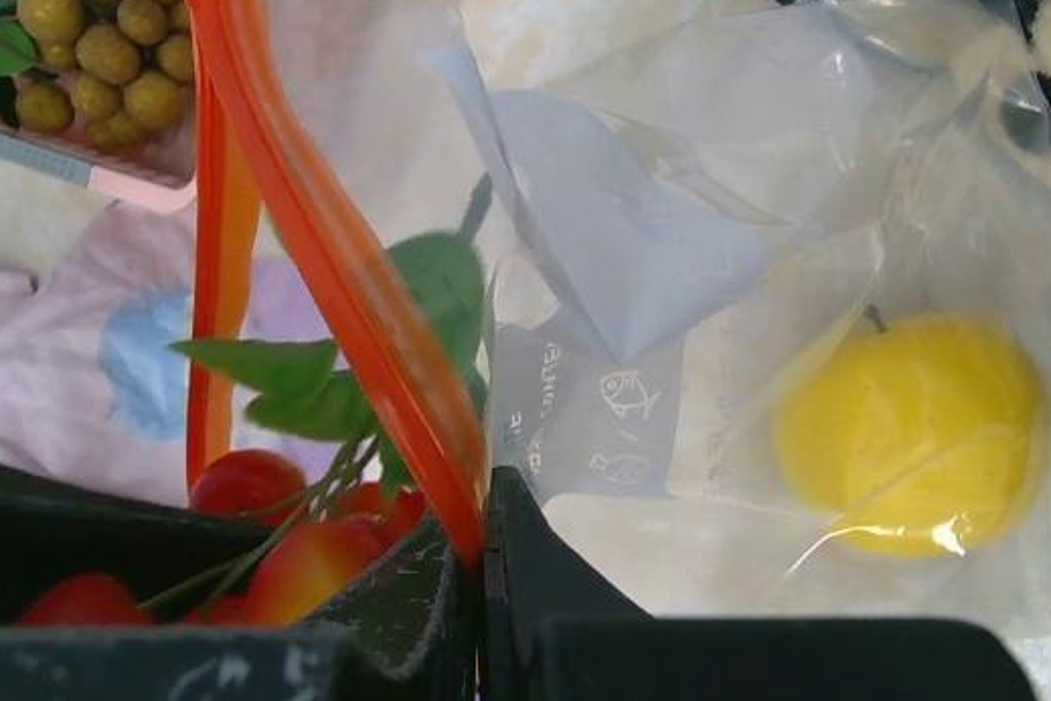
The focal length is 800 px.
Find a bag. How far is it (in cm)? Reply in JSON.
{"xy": [669, 242], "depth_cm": 31.9}
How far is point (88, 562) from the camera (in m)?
0.126
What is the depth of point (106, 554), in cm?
12.7
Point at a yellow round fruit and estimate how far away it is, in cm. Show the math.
Pixel: (910, 434)
Opposite edges: (911, 319), (911, 556)
Apparent size = 556 - 319 = 237 px
Actual size ≈ 7.4 cm
Depth = focal length * actual size / apparent size = 800 * 7.4 / 237 = 25.0 cm
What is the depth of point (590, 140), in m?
0.336
